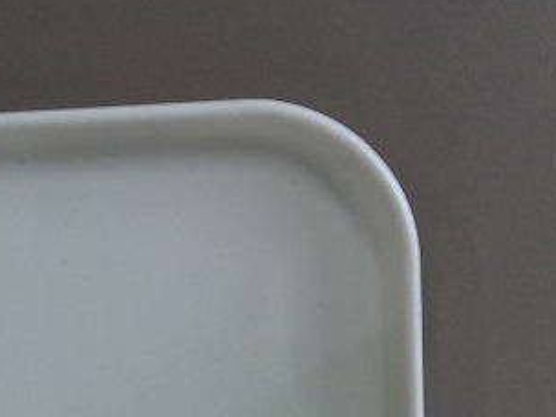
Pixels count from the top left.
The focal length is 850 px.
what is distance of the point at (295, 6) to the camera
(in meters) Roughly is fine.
Approx. 0.19 m.
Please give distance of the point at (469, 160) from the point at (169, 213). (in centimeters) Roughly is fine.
Approx. 7 cm.
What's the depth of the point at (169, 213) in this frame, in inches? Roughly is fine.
Approx. 7 in.
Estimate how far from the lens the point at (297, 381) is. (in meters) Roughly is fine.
Approx. 0.19 m.
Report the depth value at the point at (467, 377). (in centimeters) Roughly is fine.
Approx. 20 cm.
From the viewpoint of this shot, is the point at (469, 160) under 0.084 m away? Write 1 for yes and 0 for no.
0
